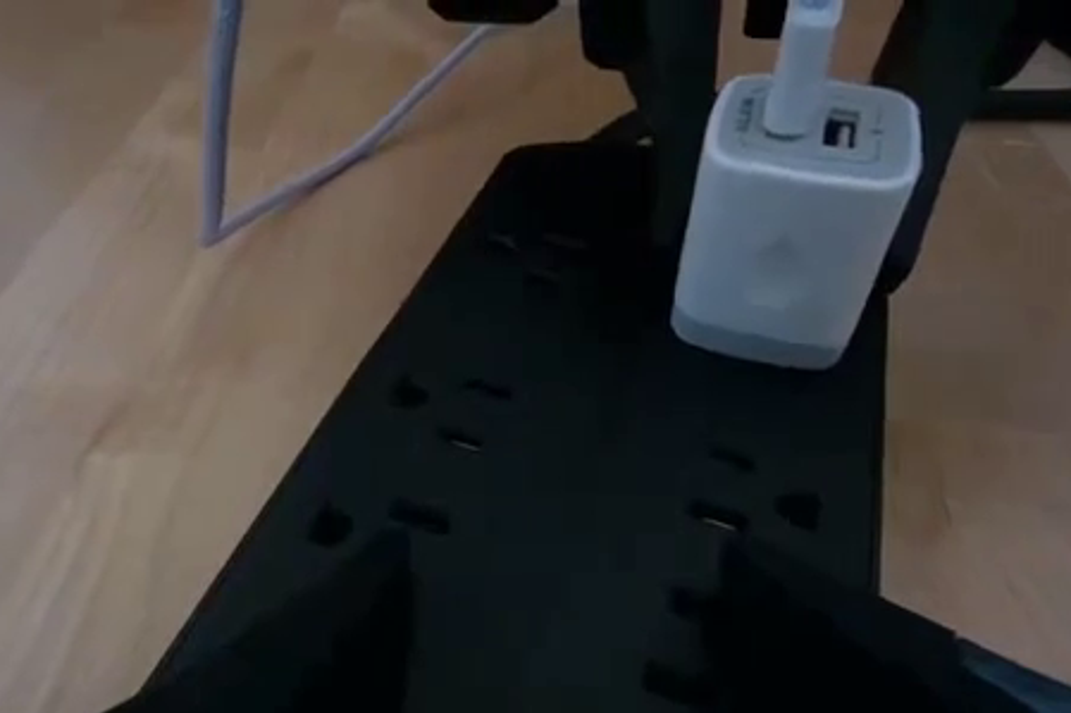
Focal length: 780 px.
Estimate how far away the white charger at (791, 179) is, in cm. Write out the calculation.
Actual span ~ 2.8 cm
Endpoints: (702, 162), (906, 202)
Apparent span = sqrt((906 - 702)**2 + (202 - 162)**2) = 208 px
Depth = focal length * actual span / apparent span = 780 * 2.8 / 208 = 10.5 cm
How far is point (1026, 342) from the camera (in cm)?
16.2
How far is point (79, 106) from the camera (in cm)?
20.2
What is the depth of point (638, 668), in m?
0.095
